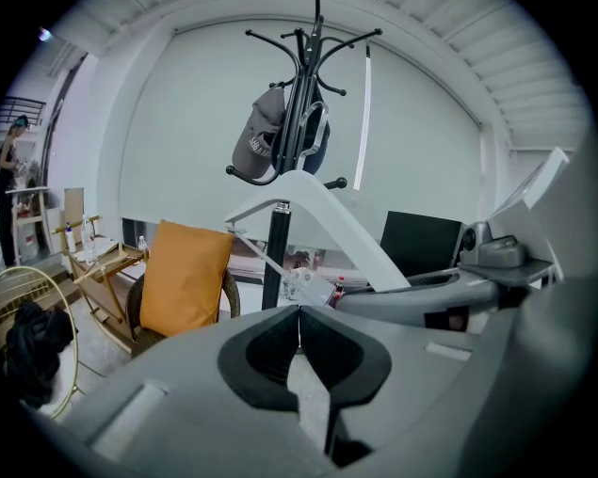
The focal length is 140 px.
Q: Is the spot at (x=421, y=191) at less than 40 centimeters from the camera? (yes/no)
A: No
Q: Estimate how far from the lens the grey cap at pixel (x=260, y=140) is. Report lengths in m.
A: About 0.30 meters
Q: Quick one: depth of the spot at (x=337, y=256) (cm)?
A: About 144 centimeters
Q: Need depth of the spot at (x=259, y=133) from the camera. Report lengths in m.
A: About 0.29 meters
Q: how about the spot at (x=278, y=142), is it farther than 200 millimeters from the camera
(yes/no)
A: Yes
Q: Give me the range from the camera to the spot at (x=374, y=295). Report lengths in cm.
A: About 8 centimeters
